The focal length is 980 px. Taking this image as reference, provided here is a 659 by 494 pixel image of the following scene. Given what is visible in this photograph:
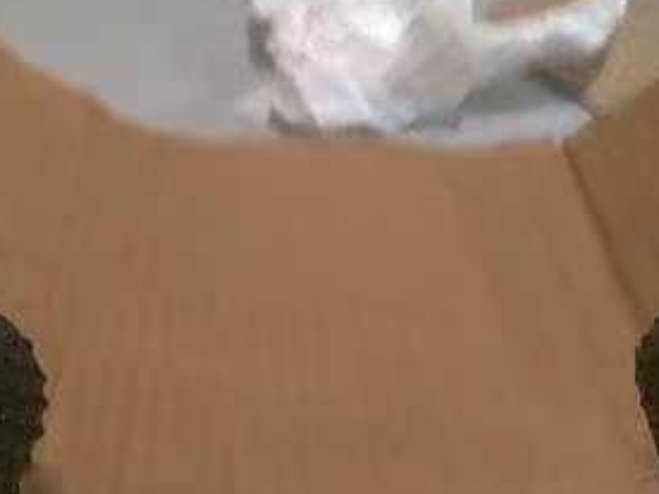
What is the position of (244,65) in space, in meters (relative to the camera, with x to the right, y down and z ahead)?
(-0.026, -0.054, 0.294)

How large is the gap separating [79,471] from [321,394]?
47mm

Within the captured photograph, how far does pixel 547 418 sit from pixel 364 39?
0.125 meters

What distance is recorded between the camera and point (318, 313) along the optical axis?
184 mm

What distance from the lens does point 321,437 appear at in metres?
0.155

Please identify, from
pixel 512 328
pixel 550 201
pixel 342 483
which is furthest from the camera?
pixel 550 201

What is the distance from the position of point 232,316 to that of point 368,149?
8.1 centimetres

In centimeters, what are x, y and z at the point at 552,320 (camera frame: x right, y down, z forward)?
(4.2, 1.4, 18.9)

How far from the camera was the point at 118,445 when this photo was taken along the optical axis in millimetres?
140

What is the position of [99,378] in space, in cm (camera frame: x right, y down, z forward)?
(-3.7, 2.1, 15.1)

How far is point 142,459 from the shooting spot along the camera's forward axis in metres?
0.139

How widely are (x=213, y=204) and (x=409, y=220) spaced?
0.144ft

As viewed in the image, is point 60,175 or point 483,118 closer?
point 60,175

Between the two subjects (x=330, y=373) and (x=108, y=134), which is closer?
(x=330, y=373)

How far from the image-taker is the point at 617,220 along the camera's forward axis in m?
0.208

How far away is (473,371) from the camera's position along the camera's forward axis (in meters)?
0.176

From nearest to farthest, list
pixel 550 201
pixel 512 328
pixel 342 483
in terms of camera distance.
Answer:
pixel 342 483, pixel 512 328, pixel 550 201

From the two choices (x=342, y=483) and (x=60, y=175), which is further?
(x=60, y=175)

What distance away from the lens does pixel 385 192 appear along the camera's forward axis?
229mm

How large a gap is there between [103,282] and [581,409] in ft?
0.285

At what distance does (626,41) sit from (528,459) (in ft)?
0.529

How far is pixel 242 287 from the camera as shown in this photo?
0.619ft

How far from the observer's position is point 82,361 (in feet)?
0.502
